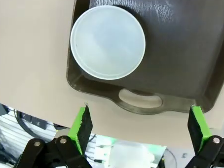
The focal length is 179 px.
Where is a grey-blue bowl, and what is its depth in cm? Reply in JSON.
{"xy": [107, 43], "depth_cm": 31.0}
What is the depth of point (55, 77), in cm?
34.1
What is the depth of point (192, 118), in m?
0.122
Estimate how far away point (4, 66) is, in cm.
33.8
